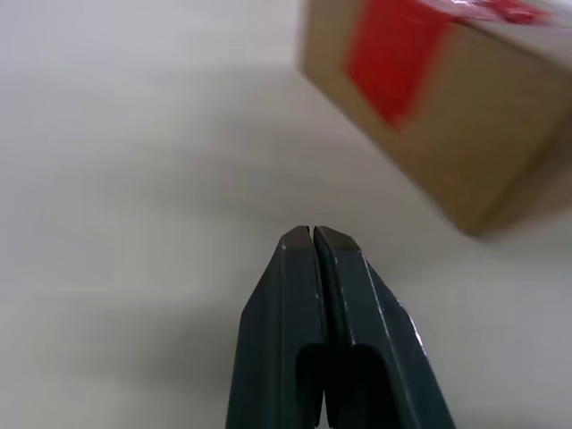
Operator: Estimate depth: the spot at (x=482, y=22).
A) 55.2 centimeters
B) 12.0 centimeters
C) 25.7 centimeters
D) 118.5 centimeters
Robot: B
Operator: Estimate depth: the spot at (x=450, y=214).
A) 14.5 centimeters
B) 8.2 centimeters
C) 25.8 centimeters
Robot: A
Operator: Estimate depth: the spot at (x=488, y=39).
A) 6.2 centimeters
B) 20.7 centimeters
C) 11.4 centimeters
Robot: C
Operator: Estimate depth: the spot at (x=455, y=20).
A) 5.5 centimeters
B) 8.2 centimeters
C) 3.7 centimeters
D) 12.2 centimeters
Robot: D
Operator: Estimate depth: the spot at (x=478, y=34).
A) 11.6 centimeters
B) 5.4 centimeters
Robot: A
Operator: Estimate depth: the spot at (x=332, y=287).
A) 6.7 centimeters
B) 4.0 centimeters
Robot: A
Operator: What's the camera's distance to the spot at (x=352, y=280)?
A) 12.0 centimeters
B) 6.7 centimeters
Robot: B
